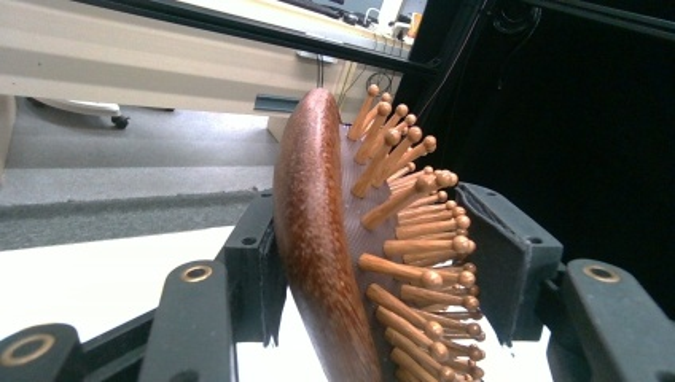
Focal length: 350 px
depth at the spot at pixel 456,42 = 1.234 m.
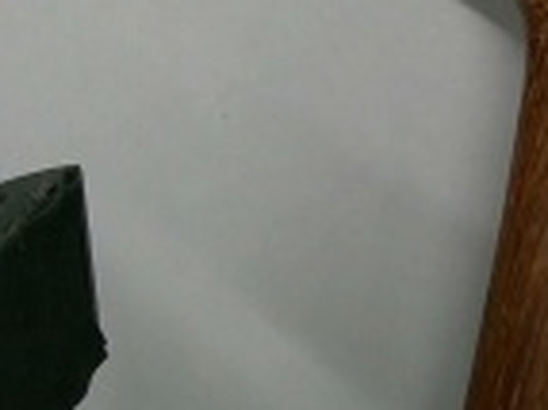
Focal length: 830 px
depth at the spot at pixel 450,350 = 0.120 m.
